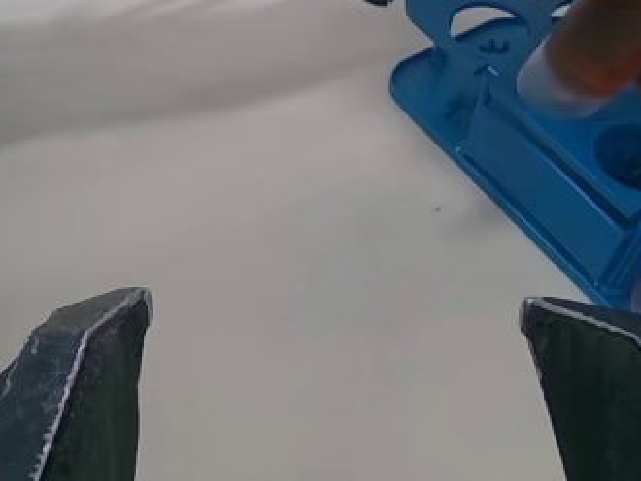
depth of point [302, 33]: 32.5 cm
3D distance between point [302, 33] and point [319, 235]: 10.4 cm
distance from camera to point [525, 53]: 26.1 cm
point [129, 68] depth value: 31.0 cm
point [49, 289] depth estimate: 25.1 cm
